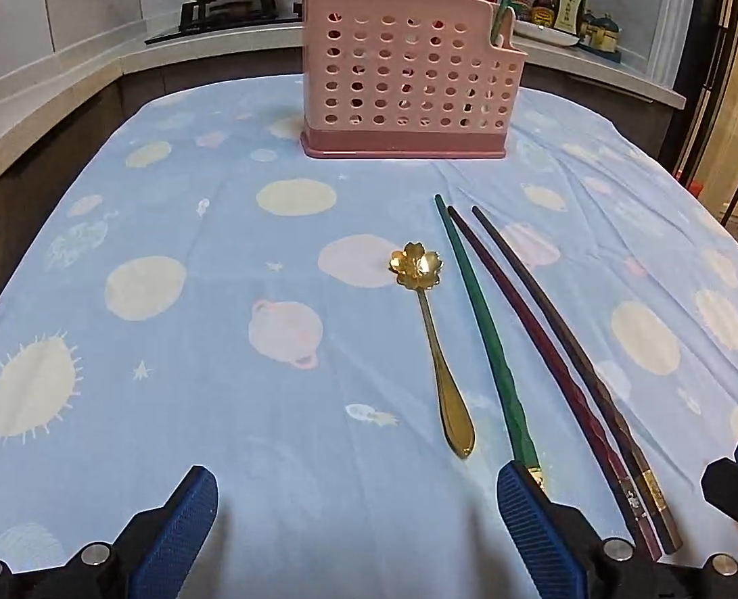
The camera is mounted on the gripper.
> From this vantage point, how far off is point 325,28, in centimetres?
25.7 centimetres
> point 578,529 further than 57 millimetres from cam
yes
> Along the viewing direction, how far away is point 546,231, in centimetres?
27.4 centimetres
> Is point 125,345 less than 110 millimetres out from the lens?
no
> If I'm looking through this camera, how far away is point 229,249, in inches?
9.2 inches
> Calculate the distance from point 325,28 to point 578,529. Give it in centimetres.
31.9 centimetres
